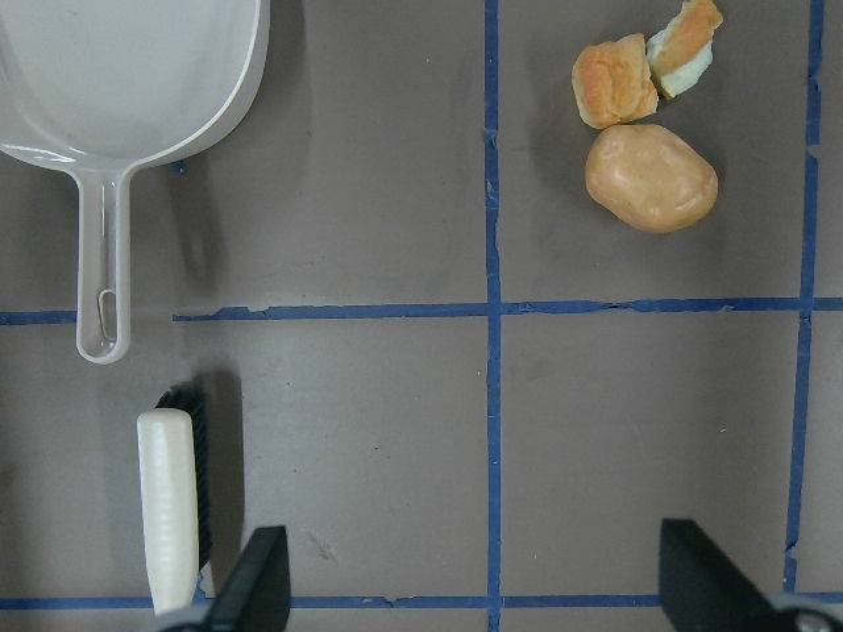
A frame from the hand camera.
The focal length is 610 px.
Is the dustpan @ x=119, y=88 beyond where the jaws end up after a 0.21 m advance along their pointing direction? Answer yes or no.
Yes.
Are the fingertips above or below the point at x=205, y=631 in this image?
Above.
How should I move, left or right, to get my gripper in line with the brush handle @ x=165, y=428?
Left.
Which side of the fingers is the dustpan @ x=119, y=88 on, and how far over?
Left: 0.242 m.
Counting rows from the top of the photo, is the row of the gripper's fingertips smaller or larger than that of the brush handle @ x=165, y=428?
Larger.
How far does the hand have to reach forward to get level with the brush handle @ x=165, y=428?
0.266 m.
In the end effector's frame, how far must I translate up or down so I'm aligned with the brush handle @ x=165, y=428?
Down: 0.051 m.
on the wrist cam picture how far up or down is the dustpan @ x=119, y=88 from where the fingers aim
Up: 0.194 m.
